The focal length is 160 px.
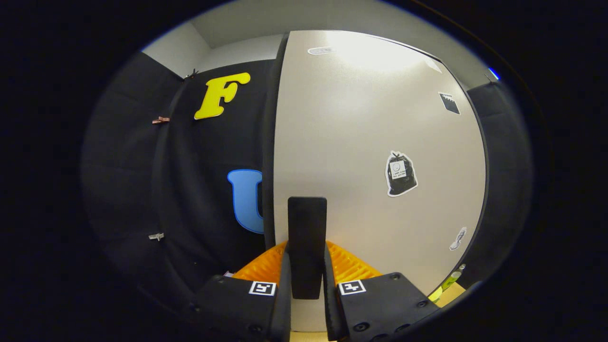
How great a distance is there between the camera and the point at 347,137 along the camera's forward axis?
0.543 feet

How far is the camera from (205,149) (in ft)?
2.038

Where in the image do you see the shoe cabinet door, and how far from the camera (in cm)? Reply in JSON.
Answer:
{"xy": [370, 142], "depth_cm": 16.5}

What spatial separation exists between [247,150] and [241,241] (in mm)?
449

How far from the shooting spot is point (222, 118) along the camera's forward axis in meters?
0.642

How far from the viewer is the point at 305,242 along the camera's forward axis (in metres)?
0.120

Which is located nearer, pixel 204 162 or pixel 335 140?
pixel 335 140

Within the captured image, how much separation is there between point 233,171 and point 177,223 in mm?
462

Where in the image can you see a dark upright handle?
[307,237]

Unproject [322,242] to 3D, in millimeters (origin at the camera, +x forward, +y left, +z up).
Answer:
(120, -13, -62)

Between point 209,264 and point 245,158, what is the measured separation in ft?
2.134

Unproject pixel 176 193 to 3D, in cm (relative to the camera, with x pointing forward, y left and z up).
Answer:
(56.8, 64.8, -9.0)

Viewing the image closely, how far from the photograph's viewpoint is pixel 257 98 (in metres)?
0.658

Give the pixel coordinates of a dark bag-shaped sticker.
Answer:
(400,173)

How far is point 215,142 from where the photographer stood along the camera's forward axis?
0.629 m

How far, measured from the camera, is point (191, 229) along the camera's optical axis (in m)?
0.566

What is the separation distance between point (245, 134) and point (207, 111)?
0.319m

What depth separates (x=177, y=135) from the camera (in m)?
0.596

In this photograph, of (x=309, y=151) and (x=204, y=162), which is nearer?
(x=309, y=151)
